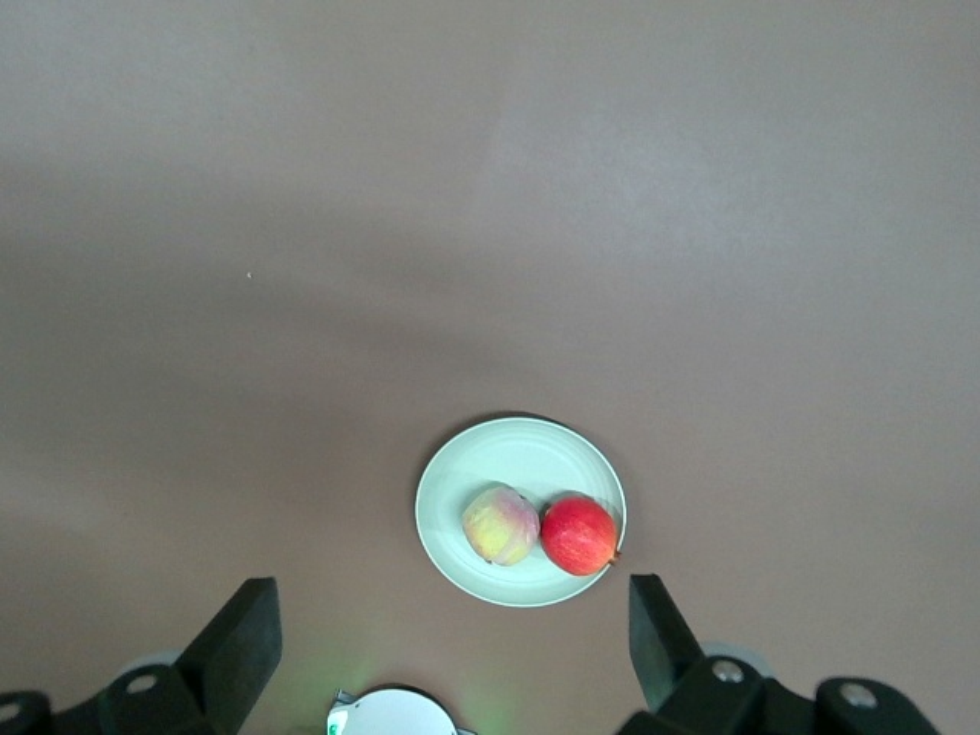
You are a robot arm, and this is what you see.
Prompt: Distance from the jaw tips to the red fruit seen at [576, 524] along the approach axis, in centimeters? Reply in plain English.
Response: 41 cm or so.

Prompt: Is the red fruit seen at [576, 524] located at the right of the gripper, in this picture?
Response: yes

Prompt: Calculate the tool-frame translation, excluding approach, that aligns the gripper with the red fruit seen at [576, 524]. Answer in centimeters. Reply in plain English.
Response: Move the gripper 10 cm to the right and 14 cm down.

